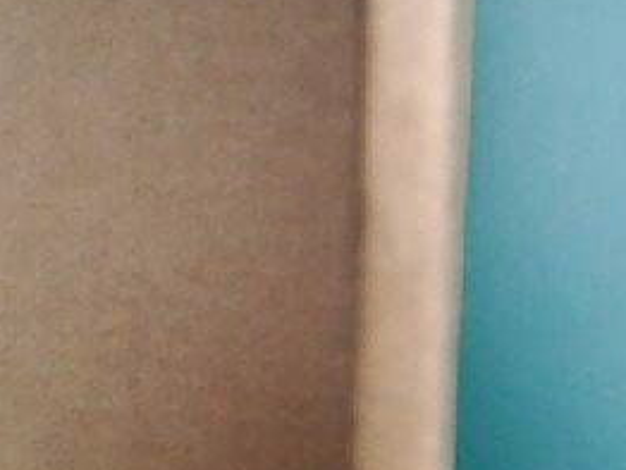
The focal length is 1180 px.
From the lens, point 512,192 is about 21.7 cm away.
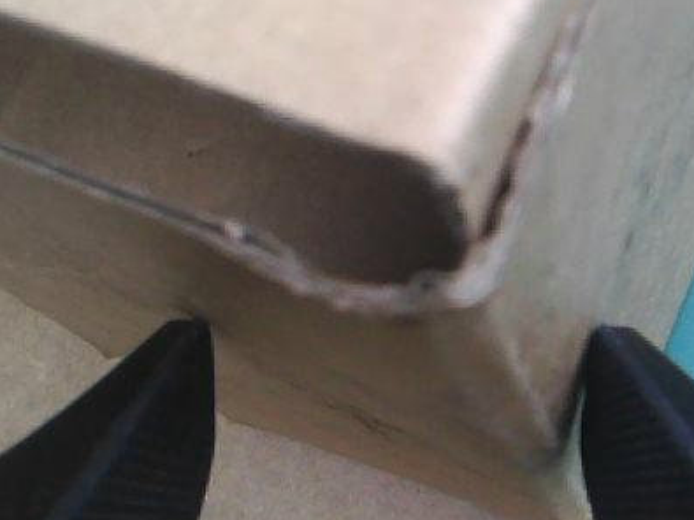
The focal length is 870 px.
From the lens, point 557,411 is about 11.9 cm away.
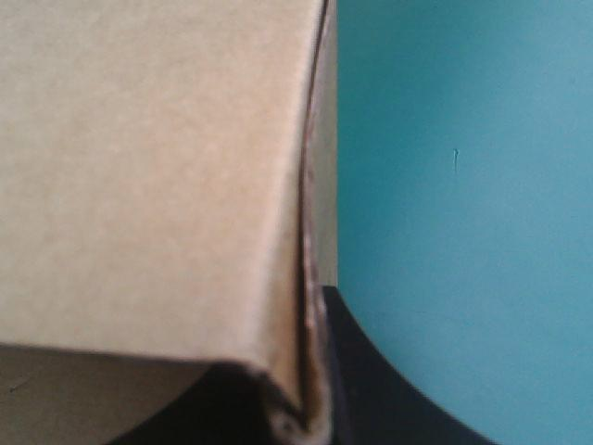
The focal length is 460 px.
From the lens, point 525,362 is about 21.3 cm away.
